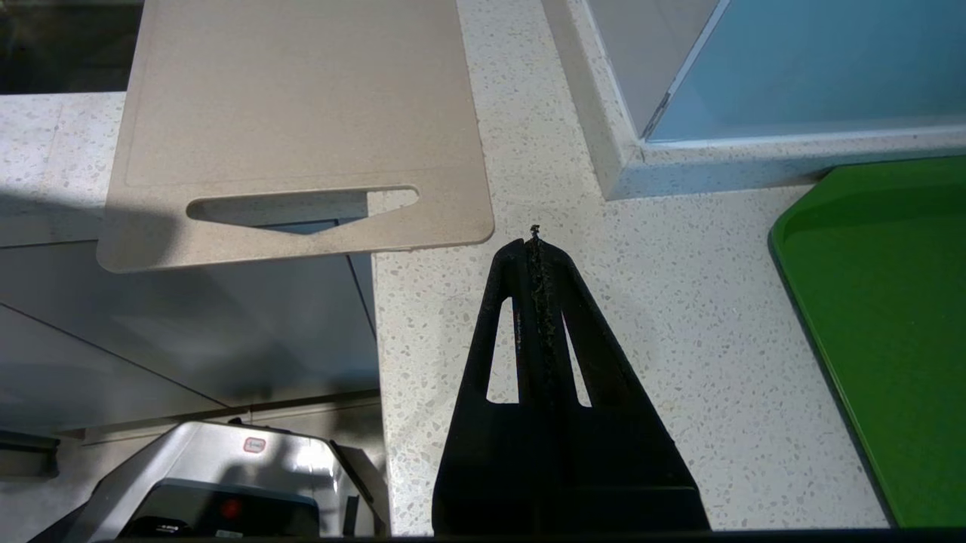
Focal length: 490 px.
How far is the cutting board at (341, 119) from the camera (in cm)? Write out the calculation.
True size ≈ 24.6 cm
Endpoints: (119, 138), (474, 109)
Apparent size = √((474 − 119)² + (138 − 109)²) = 356 px
Distance from the camera = focal length × true size ÷ apparent size = 490 × 24.6 ÷ 356 = 33.9 cm
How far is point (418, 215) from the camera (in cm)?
33.8
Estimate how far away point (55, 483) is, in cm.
109.3
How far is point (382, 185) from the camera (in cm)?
34.0
